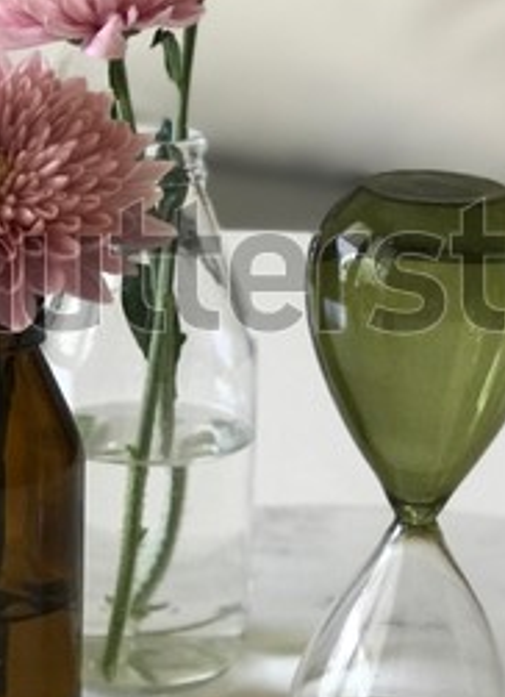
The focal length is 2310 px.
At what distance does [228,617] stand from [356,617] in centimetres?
10

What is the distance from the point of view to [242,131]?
182 cm

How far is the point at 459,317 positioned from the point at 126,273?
0.11 metres

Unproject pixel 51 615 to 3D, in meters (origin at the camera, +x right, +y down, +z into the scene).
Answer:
(-0.06, 0.08, 0.71)

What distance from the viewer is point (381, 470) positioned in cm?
68

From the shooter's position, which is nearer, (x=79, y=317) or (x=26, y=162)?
(x=26, y=162)

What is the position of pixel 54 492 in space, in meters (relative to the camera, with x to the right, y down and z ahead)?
(-0.06, 0.04, 0.70)

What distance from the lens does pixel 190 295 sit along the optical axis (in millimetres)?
743

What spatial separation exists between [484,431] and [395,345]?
39 mm

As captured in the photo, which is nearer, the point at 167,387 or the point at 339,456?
the point at 167,387

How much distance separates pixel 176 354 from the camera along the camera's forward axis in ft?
2.41

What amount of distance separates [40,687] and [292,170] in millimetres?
1151

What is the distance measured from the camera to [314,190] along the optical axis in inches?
70.7

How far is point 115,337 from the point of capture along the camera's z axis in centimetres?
76

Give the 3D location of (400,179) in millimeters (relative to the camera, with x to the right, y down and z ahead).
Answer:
(43, -49, 670)

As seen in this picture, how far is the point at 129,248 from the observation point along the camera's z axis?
2.11 feet

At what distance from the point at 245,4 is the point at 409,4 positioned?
13cm

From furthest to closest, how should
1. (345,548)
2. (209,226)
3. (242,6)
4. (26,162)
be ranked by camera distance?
(242,6) → (345,548) → (209,226) → (26,162)

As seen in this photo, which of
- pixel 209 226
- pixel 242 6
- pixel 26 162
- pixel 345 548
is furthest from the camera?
pixel 242 6

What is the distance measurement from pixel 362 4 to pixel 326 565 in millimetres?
942

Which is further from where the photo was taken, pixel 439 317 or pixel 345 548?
pixel 345 548

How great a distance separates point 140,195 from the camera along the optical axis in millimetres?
634

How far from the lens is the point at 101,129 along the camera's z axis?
2.07 feet
